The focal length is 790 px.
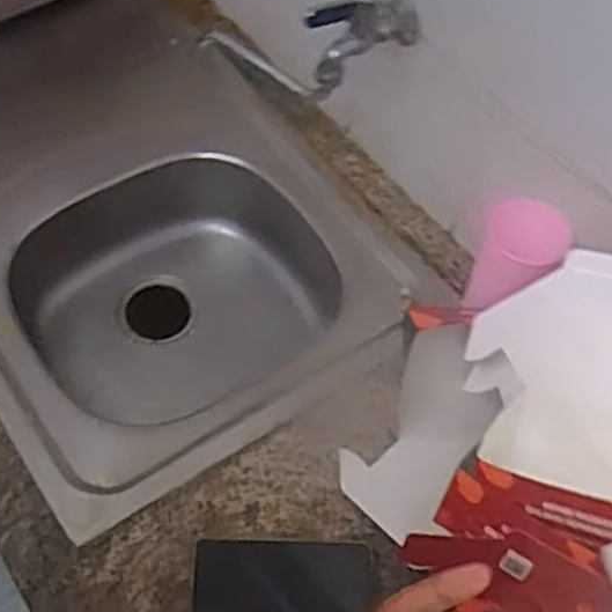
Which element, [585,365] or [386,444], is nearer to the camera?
[585,365]

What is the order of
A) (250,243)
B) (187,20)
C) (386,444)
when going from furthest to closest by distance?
1. (187,20)
2. (250,243)
3. (386,444)

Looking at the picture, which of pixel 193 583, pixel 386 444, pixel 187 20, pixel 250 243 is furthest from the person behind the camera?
pixel 187 20

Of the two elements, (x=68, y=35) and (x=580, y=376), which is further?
(x=68, y=35)

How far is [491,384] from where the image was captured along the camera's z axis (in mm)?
768

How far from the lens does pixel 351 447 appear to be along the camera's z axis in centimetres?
80.4

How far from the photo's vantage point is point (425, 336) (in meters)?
0.822

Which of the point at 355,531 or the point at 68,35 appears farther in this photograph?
the point at 68,35

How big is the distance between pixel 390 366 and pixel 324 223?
0.255 meters

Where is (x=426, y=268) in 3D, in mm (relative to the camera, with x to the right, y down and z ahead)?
(142, -41, 967)

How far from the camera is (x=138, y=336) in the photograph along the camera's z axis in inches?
42.35

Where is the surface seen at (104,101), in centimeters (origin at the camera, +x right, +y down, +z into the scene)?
(-29.9, -29.8, 119.1)

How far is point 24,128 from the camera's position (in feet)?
3.860

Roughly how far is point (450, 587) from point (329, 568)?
38.9 cm

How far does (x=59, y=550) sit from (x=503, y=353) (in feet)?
1.519

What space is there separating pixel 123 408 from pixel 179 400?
0.249 ft

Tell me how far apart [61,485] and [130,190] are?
46.8 centimetres

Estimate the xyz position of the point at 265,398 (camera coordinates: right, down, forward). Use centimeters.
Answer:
(-4.5, 10.3, 86.1)

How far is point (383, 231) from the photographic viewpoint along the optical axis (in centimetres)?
100.8

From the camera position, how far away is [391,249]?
99.5cm

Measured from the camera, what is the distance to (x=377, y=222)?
1.019 metres

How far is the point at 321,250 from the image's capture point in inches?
45.71

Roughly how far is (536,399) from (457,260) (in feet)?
0.824
